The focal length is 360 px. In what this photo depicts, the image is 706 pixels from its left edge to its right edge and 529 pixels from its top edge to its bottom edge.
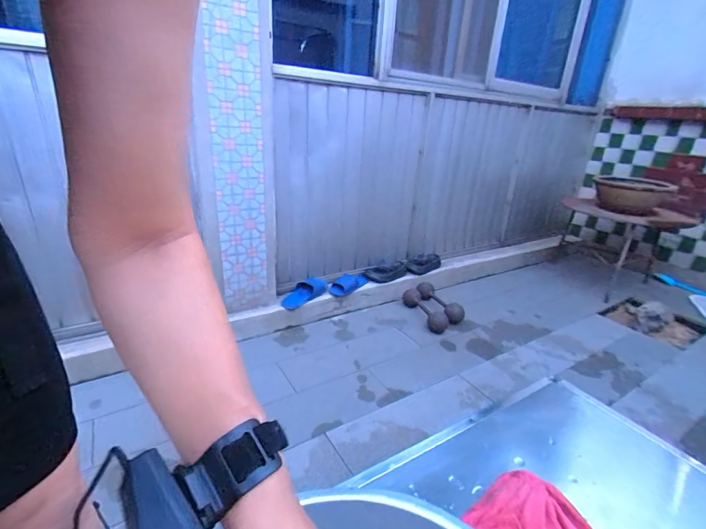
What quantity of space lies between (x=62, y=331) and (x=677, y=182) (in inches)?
110.52

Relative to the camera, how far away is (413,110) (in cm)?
182.7

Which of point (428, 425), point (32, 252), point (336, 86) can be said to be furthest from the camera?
point (336, 86)

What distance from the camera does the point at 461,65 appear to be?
75.05 inches

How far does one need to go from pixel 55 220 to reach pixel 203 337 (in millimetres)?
401

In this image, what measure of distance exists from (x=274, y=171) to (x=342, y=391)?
97.6cm

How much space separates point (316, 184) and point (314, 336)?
74.4 centimetres

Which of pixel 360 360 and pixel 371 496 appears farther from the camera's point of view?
pixel 360 360

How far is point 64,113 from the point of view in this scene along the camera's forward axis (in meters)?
0.234

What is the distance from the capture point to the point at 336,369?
1.540 meters

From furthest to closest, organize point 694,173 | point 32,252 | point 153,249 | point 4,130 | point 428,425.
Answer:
point 694,173 > point 428,425 > point 32,252 > point 4,130 > point 153,249

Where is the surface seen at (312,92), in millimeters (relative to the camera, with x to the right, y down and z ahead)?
(-173, -747, 1574)

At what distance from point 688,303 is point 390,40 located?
227.1 cm

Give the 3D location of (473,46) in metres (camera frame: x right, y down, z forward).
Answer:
(0.611, -1.101, 1.832)

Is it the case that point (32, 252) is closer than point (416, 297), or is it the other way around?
point (32, 252)

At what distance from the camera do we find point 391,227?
7.317 feet

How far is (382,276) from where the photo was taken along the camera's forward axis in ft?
6.998

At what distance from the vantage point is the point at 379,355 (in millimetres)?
1686

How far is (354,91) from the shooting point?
1674mm

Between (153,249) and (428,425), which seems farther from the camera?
(428,425)

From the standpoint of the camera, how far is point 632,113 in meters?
2.226

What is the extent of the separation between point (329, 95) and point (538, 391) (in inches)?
57.11

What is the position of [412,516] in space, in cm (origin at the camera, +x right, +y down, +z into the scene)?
(5.1, 21.8, 31.3)
